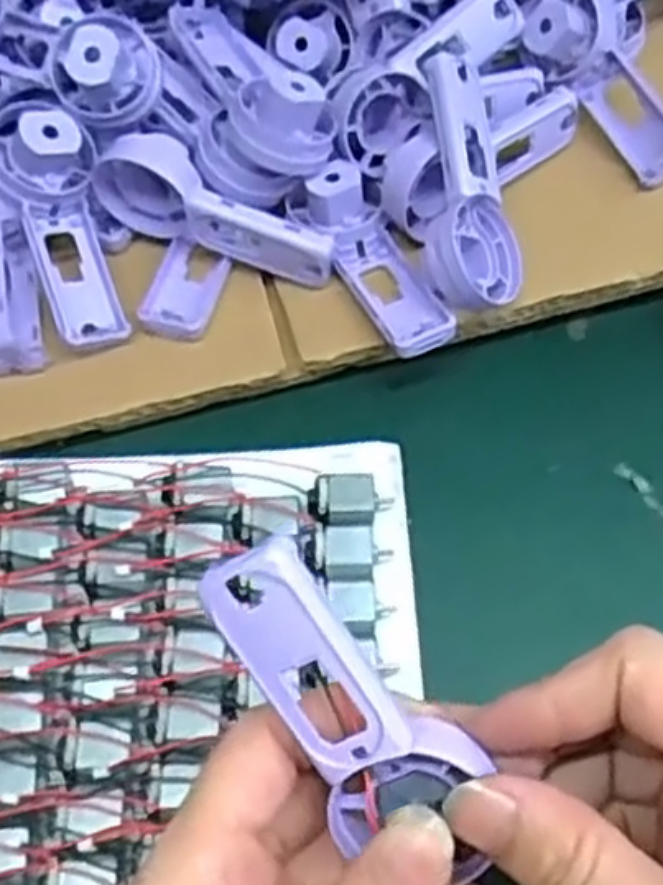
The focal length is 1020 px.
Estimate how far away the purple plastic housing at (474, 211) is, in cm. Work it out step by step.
Opposite edges: (426, 61), (487, 310)
Real span: about 9.5 cm
Apparent span = sqrt((487 - 426)^2 + (310 - 61)^2) = 256 px
Depth = focal length * real span / apparent span = 1020 * 9.5 / 256 = 37.9 cm
